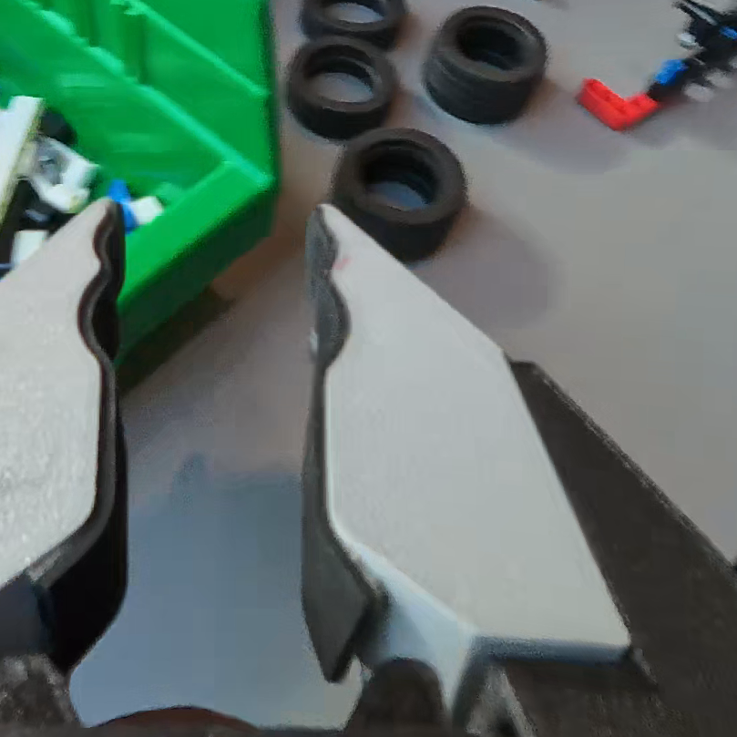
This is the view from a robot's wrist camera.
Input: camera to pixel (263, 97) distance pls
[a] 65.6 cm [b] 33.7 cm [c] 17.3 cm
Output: c
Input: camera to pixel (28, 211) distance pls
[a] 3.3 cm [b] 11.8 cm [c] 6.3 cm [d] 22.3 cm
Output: d
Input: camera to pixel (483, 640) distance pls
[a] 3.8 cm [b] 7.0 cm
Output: b
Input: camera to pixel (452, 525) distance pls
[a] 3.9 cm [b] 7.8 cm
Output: b
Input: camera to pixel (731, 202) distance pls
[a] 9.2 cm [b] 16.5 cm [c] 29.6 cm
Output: c
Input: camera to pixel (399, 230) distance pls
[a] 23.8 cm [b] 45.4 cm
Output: a
